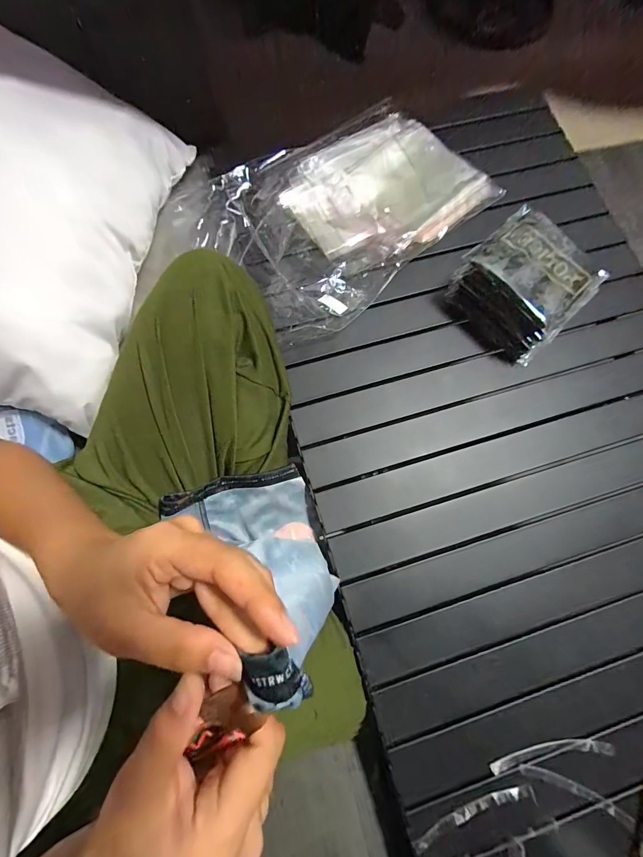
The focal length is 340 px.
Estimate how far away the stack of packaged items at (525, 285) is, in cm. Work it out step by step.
Edge pixels: (565, 233), (470, 336)
Physical span: about 19.2 cm
Span in pixels = sqrt((565 - 470)^2 + (336 - 233)^2) = 140 px
Depth = focal length * physical span / span in pixels = 340 * 19.2 / 140 = 46.6 cm
